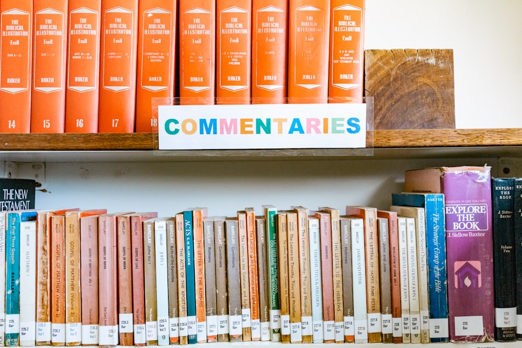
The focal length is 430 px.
Would you say pixel (265, 56) lies more than 1000 mm from where the camera is? Answer in JSON.
Answer: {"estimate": false}
How far is the tan book spine @ (336, 273) to the wooden block @ (410, 88)? Answer in millimetres. A rough figure will do. Answer in JSON.
Answer: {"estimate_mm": 269}
Between the orange hardcover book @ (371, 268) and the purple book @ (465, 246), how far is it? Answer in millimetres. A rough figure will do. Answer in JSON.
Answer: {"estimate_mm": 128}
Has the tan book spine @ (336, 273) got more than 970 mm of space between it and the camera? Answer in JSON.
Answer: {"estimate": false}
Compute the depth of the purple book @ (465, 246) in camera coordinates. Answer in millimetres. A rough figure will do. Answer in JSON.
Answer: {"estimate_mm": 578}
